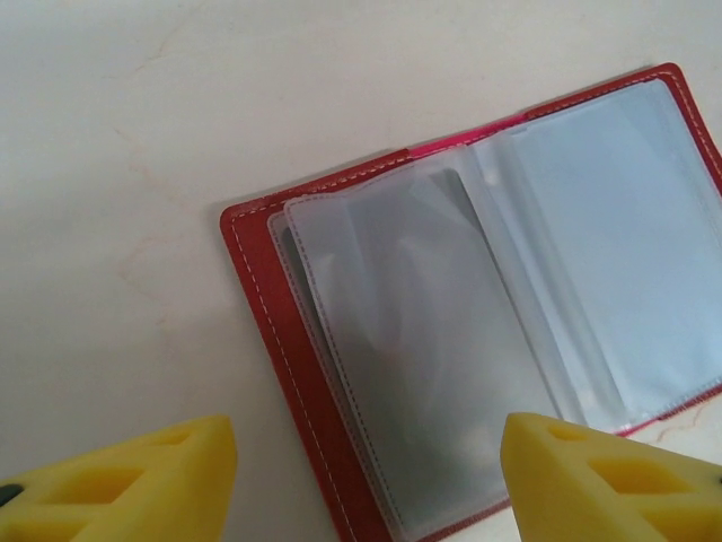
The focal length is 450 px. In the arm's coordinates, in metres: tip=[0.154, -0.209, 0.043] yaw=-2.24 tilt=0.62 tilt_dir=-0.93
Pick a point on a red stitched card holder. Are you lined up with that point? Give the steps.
Red stitched card holder: pixel (452, 282)
Spot straight below the gripper: (350, 414)
Offset right in the picture ≈ 0.029 m
Offset up in the picture ≈ 0.036 m
Picture right, in the arm's axes = (cos(yaw), sin(yaw)) = (cos(-2.24), sin(-2.24)) = (-0.620, -0.784)
Picture up, in the arm's axes = (-sin(yaw), cos(yaw)) = (0.784, -0.620)
Move = offset right * picture right + offset up * picture up = 0.029 * (-0.620, -0.784) + 0.036 * (0.784, -0.620) = (0.010, -0.045) m
New position = tip + move = (0.154, -0.209) + (0.010, -0.045) = (0.164, -0.254) m
Distance to move = sqrt(0.010^2 + (-0.045)^2) = 0.046 m
Lined up (within 0.02 m)? 0.046 >= 0.02, so no
